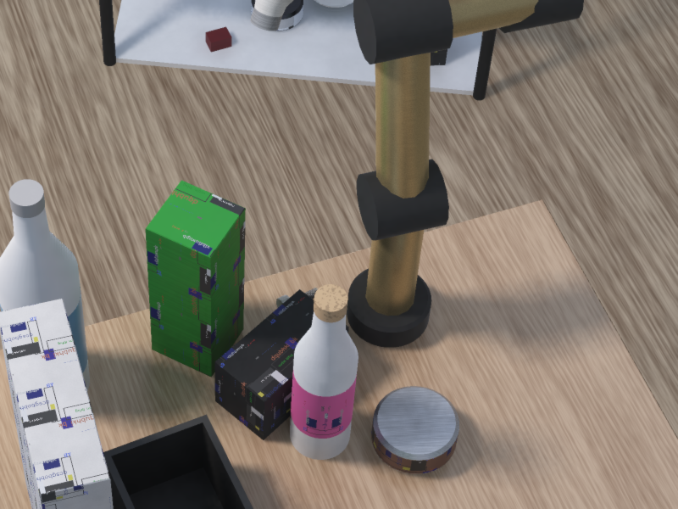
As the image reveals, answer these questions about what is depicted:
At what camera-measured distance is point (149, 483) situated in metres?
1.75

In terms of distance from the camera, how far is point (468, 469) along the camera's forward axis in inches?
70.69

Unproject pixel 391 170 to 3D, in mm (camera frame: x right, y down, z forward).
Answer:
(48, -78, 1697)

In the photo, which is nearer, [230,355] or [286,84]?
[230,355]

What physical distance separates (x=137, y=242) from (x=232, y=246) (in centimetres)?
99.5

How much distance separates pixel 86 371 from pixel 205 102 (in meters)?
1.13

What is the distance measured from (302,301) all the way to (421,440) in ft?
0.60

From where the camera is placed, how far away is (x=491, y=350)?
74.09 inches

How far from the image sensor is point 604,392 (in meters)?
1.86

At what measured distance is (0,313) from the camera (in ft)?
5.03

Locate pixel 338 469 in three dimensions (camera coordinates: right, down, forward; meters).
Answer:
(0.000, 0.210, 1.788)

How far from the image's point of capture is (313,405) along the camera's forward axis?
1718 millimetres

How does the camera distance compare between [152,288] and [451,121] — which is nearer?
[152,288]

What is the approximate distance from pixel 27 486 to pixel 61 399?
27.2 cm

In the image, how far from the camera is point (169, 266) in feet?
5.67

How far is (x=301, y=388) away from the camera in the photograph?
5.604ft

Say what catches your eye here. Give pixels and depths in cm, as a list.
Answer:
- bottle (324,379): 168.1 cm

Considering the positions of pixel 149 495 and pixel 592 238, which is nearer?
pixel 149 495
